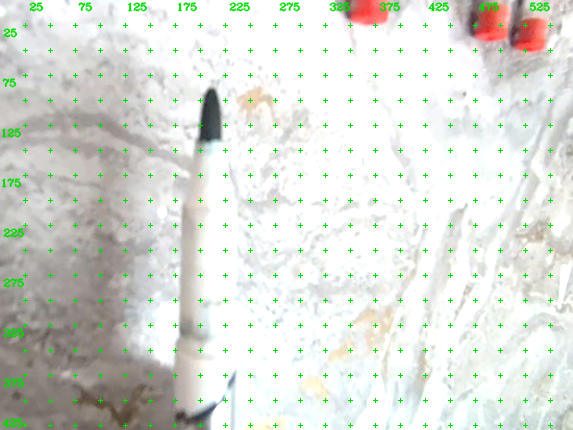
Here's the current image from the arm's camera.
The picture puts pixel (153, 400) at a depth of 93 mm.
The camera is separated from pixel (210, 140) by 74 mm.
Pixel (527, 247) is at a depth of 201 mm.
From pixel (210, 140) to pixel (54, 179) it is 26 mm.
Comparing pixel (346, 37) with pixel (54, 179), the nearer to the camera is pixel (54, 179).
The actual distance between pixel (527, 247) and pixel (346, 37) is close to 126 mm.
